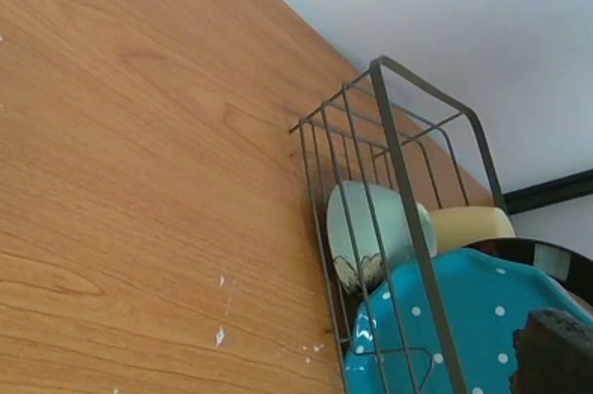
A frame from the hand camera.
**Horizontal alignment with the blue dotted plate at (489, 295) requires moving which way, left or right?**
right

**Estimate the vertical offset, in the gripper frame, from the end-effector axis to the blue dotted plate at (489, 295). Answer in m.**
down: 0.224 meters

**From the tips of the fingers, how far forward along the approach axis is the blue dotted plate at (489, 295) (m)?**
0.279 meters

